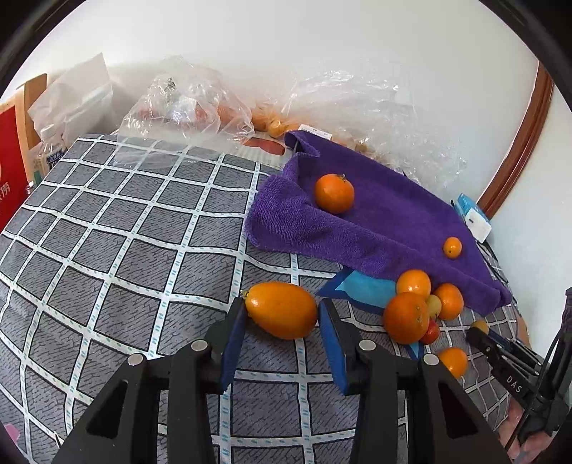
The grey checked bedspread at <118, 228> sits 0.13 metres from the camera.
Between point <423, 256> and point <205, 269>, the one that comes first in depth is point <205, 269>.
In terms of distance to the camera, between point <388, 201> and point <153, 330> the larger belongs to point <388, 201>.
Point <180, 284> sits 0.12 metres from the camera.
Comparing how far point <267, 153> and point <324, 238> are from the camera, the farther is point <267, 153>.
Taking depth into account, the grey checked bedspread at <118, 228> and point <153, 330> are 0.09 metres apart.
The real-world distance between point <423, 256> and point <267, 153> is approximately 0.24 metres.
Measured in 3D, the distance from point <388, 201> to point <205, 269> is 0.28 metres.
